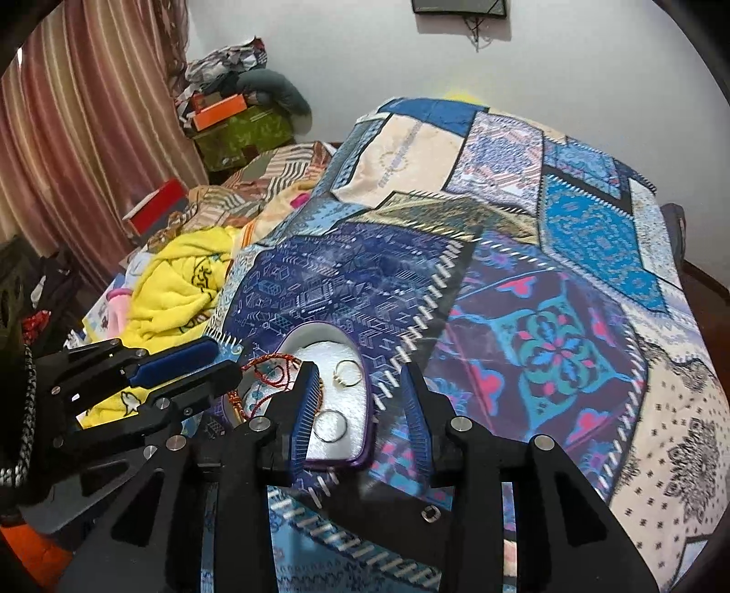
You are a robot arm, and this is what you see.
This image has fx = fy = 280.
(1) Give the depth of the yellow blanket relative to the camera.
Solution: Estimated at 15.7 inches.
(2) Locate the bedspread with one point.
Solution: (547, 347)
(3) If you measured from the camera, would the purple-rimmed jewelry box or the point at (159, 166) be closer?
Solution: The closer one is the purple-rimmed jewelry box.
